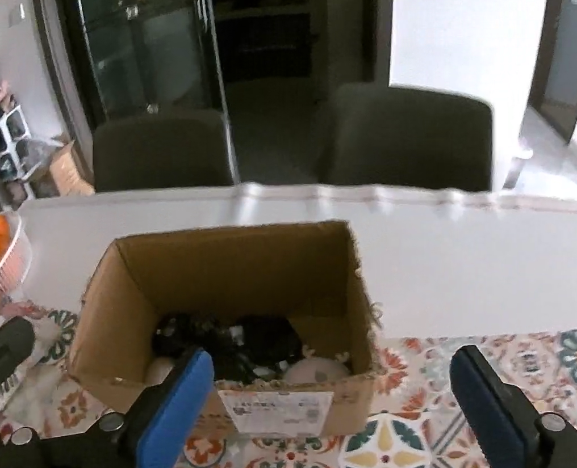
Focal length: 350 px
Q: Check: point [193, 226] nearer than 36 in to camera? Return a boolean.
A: True
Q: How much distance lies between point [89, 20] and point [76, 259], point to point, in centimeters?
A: 139.9 cm.
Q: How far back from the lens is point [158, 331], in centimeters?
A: 37.8 cm.
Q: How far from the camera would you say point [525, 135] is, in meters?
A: 2.319 m.
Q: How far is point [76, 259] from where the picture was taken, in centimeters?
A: 54.6 cm.
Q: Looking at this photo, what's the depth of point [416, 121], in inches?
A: 27.1 in.
